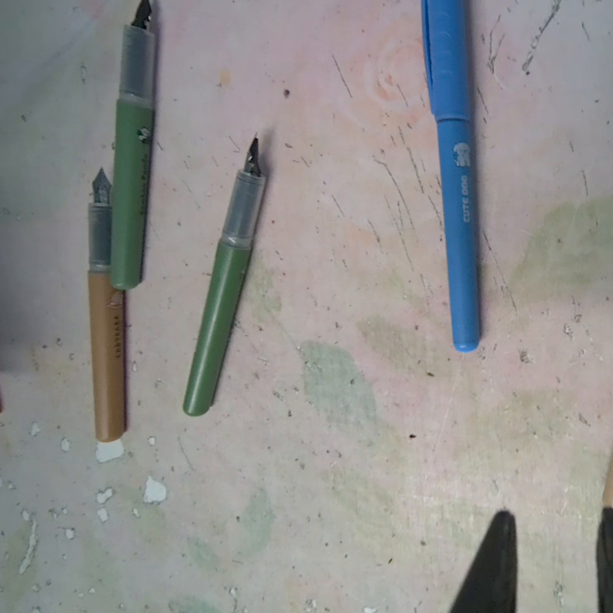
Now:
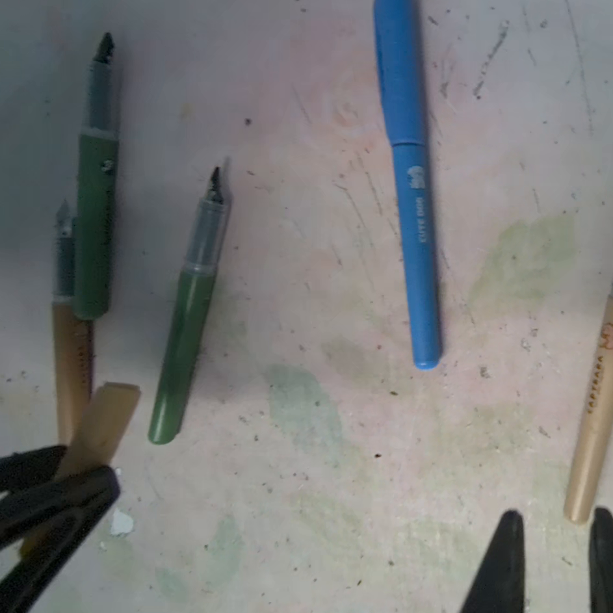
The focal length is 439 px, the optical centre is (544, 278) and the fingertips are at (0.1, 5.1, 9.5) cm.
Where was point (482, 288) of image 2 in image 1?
[525, 271]
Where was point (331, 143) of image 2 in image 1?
[372, 117]
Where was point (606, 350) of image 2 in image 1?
out of view
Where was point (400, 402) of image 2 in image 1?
[436, 384]
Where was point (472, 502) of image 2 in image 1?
[507, 486]
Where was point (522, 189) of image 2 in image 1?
[570, 170]
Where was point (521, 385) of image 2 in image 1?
[562, 371]
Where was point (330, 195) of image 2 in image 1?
[370, 171]
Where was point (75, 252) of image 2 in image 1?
[111, 221]
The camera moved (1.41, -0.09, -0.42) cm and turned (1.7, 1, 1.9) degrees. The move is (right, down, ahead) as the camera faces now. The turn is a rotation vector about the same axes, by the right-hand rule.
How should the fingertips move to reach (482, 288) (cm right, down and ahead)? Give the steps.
Same point in image 1: (525, 271)
Lens distortion: small
With the camera's turn undone = (525, 271) rotated by (-1.7, -1, -1.9) degrees = (517, 285)
Disparity in x = 517 - 482 = 35 px
Pixels from centre = 517 - 544 = -27 px
Depth = (focal length * move right - pixels from centre * move ahead) / disparity = (439 * 1.41 - (-27) * (-0.42)) / 35 = (618.99 - 11.34) / 35 = 607.65 / 35 = 17.4 cm
Right of the camera = (x - centre x) * depth / focal length = (482 - 544) * 17.4 / 439 = -2.5 cm
Down from the camera = (y - centre y) * depth / focal length = (288 - 278) * 17.4 / 439 = 0.4 cm
Offset = (right, down, depth) - fingertips = (-2.5, 0.4, 17.4) - (0.1, 5.1, 9.5) = (-2.6, -4.7, 7.9) cm
Would the fingertips close on that exact spot? no
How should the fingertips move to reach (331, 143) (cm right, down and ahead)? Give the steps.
Same point in image 1: (372, 117)
Lens distortion: small
With the camera's turn undone = (372, 117) rotated by (-1.7, -1, -1.9) degrees = (360, 136)
Disparity in x = 360 - 331 = 29 px
Pixels from centre = 360 - 544 = -184 px
Depth = (focal length * move right - pixels from centre * move ahead) / disparity = (439 * 1.41 - (-184) * (-0.42)) / 29 = (618.99 - 77.28) / 29 = 541.71 / 29 = 18.7 cm
Right of the camera ≈ -9.1 cm
Down from the camera ≈ -5.3 cm
Offset = (right, down, depth) - fingertips = (-9.1, -5.3, 18.7) - (0.1, 5.1, 9.5) = (-9.2, -10.4, 9.2) cm
Would the fingertips close on that exact spot? no
